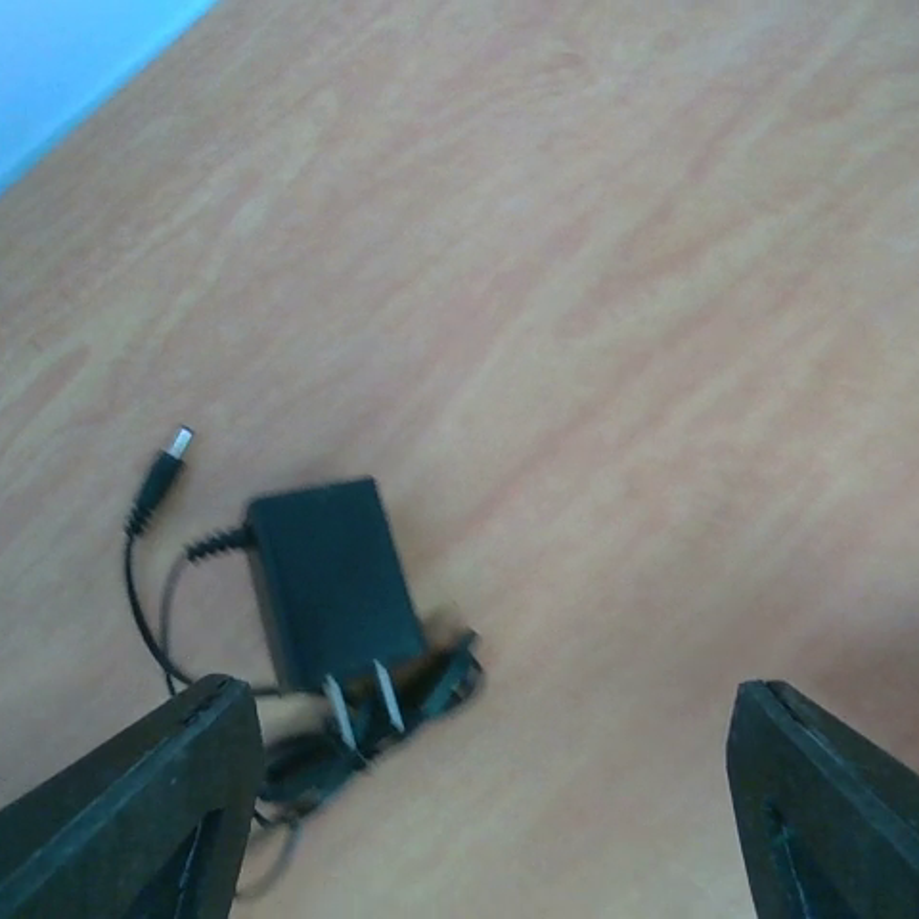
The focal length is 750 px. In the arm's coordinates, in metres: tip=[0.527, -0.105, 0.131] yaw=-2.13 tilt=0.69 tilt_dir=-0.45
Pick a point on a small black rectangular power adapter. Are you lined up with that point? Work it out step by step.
Small black rectangular power adapter: at (334, 584)
Spot straight below the gripper: (535, 674)
Offset right in the picture ≈ -0.049 m
Offset up in the picture ≈ 0.021 m
Picture right, in the arm's axes = (cos(yaw), sin(yaw)) = (cos(-2.13), sin(-2.13)) = (-0.531, -0.848)
Picture up, in the arm's axes = (-sin(yaw), cos(yaw)) = (0.848, -0.531)
Move = offset right × picture right + offset up × picture up = -0.049 × (-0.531, -0.848) + 0.021 × (0.848, -0.531) = (0.044, 0.030) m
Goal = tip + move = (0.527, -0.105) + (0.044, 0.030) = (0.571, -0.075) m
Length of the move = √(0.044² + 0.030²) = 0.053 m
Lined up (within 0.02 m)? 0.053 ≥ 0.02, so no
